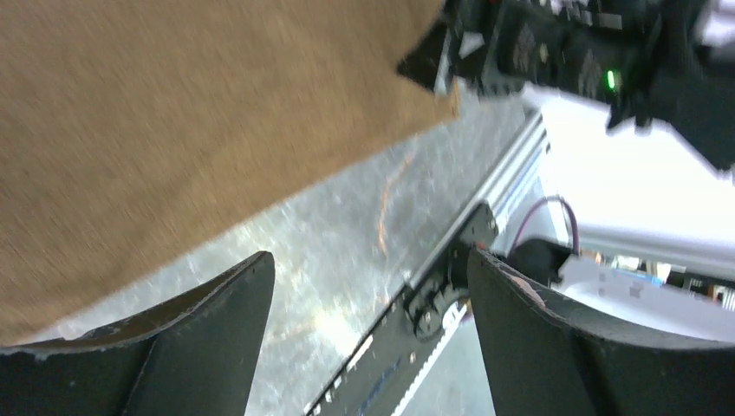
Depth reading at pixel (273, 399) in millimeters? 358
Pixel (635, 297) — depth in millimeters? 342
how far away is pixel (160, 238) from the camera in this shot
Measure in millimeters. 274
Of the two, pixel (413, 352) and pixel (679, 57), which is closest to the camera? pixel (679, 57)
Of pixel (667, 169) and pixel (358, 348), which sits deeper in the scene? pixel (667, 169)
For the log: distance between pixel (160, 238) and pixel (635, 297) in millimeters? 408
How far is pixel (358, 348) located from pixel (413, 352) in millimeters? 94
